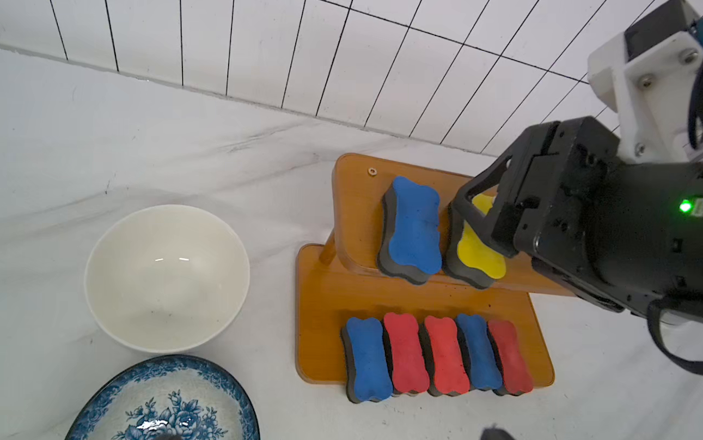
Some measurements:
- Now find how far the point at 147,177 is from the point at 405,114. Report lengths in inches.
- About 14.3 inches apart.
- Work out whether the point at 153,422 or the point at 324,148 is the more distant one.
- The farther one is the point at 324,148.
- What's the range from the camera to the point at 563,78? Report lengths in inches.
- Approximately 21.6 inches.
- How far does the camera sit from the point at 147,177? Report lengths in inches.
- 14.6 inches.
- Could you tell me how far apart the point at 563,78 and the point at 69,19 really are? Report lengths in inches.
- roughly 25.0 inches
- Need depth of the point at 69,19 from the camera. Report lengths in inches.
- The camera is 15.9 inches from the point at 69,19.
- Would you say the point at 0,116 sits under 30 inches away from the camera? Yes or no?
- yes
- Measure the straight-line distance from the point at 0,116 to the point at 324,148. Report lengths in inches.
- I get 13.7 inches.
